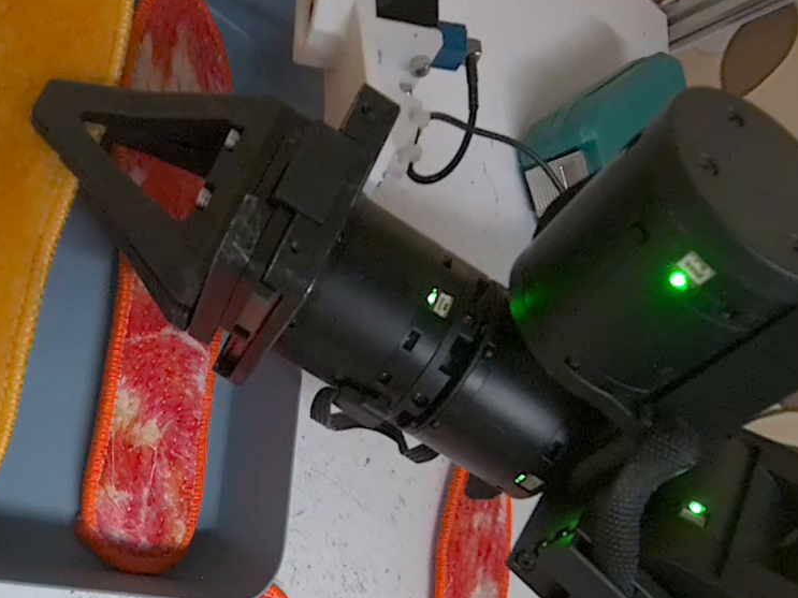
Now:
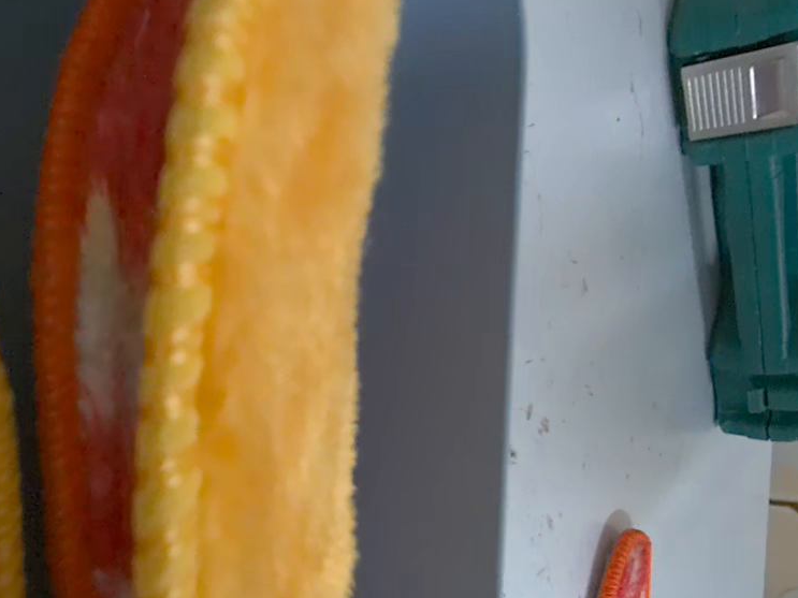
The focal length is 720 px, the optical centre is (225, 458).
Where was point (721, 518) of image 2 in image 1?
hidden
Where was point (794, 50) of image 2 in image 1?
[578, 156]
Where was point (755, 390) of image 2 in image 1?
hidden
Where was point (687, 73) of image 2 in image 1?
[530, 174]
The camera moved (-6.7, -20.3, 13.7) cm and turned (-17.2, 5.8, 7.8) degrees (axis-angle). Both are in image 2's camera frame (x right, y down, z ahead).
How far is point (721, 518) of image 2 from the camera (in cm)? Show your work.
In image 1: hidden, so can't triangulate
Depth by eye ≈ 46.0 cm
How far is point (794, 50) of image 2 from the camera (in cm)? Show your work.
In image 1: (578, 156)
Lens distortion: small, but non-square pixels can throw off triangulation
Depth by eye ≈ 27.7 cm
